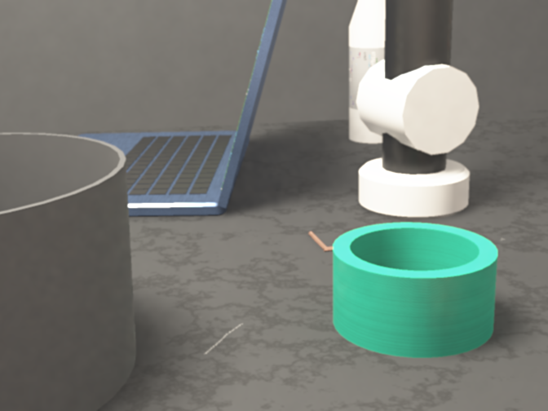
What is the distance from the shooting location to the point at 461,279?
17.23 inches

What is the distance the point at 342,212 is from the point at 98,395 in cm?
35.8

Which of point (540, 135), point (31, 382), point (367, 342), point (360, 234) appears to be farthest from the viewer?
point (540, 135)

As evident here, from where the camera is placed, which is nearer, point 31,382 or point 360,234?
point 31,382

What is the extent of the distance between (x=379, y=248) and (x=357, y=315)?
7.1cm

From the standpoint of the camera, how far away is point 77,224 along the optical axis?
14.37 inches

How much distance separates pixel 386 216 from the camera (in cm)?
69.5

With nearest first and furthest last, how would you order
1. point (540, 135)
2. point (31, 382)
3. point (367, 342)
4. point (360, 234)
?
point (31, 382) → point (367, 342) → point (360, 234) → point (540, 135)

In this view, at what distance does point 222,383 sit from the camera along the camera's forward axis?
16.68 inches

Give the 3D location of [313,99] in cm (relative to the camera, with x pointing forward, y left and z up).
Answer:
(128.6, -6.4, 17.1)

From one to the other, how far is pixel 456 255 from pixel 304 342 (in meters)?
0.114

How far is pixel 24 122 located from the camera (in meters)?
1.249

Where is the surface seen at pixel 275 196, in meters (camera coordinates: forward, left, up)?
(0.766, -0.001, 0.009)

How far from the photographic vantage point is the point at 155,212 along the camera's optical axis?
2.316ft

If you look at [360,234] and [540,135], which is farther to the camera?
[540,135]

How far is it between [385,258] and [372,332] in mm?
78

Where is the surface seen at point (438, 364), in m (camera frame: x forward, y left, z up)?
(0.440, -0.090, -0.087)

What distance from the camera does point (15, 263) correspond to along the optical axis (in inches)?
13.50

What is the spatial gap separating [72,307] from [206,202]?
0.339 metres

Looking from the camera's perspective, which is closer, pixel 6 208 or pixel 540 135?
pixel 6 208

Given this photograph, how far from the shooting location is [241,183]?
81.2 centimetres

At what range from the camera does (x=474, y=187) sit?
779 mm

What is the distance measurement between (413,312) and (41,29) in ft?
3.099
